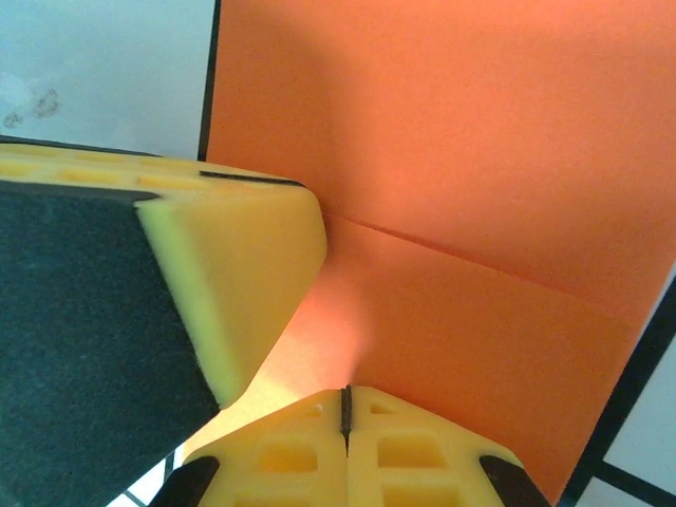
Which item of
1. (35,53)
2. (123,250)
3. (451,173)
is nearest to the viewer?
(123,250)

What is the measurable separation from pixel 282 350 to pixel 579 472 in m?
0.067

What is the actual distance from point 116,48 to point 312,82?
0.061m

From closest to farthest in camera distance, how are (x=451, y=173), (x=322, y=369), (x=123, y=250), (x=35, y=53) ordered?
(x=123, y=250) < (x=451, y=173) < (x=322, y=369) < (x=35, y=53)

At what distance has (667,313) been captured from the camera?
0.217 feet

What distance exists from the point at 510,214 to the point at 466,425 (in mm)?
43

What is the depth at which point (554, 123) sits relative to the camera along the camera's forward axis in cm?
6.8

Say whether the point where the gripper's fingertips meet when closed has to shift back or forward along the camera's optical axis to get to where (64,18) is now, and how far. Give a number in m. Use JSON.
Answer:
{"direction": "forward", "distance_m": 0.022}

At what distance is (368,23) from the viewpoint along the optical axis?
0.078 m

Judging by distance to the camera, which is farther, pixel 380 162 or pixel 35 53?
pixel 35 53

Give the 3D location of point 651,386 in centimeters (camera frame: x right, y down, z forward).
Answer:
(5.3, 2.1, 6.9)

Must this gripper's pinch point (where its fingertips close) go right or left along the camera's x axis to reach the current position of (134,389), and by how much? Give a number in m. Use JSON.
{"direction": "left", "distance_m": 0.031}

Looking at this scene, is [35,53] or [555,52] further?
[35,53]

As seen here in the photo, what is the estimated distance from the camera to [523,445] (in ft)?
0.262

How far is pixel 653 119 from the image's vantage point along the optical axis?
62 millimetres

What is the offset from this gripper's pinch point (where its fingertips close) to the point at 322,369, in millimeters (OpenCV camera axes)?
(-6, -8, 6)

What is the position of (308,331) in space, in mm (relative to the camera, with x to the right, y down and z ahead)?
(-7, 17, 99)

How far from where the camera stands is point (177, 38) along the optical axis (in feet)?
0.324

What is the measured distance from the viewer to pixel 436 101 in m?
0.075

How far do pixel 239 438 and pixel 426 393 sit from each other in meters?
0.039

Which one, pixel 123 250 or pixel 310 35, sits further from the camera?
pixel 310 35

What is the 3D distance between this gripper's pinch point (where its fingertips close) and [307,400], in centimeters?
1.4

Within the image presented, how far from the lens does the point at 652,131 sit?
2.44 inches

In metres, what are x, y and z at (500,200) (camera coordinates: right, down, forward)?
(0.029, -0.010, 0.074)

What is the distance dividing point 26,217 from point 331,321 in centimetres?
6.2

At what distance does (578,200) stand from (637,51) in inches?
0.89

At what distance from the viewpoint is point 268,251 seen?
0.070m
